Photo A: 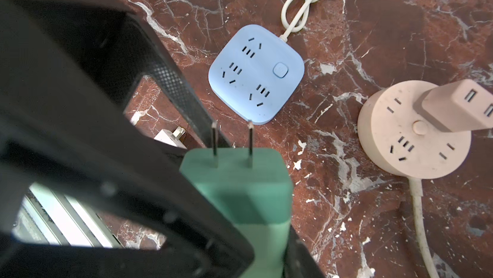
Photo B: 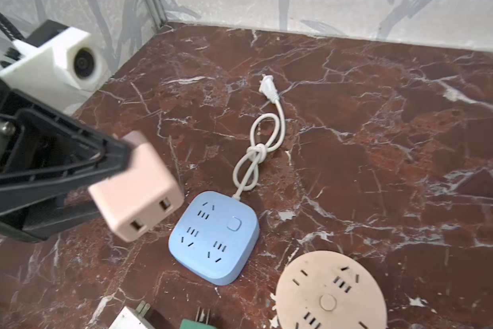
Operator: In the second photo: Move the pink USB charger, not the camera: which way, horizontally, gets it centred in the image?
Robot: right
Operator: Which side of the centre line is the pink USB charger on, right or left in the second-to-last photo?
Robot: right
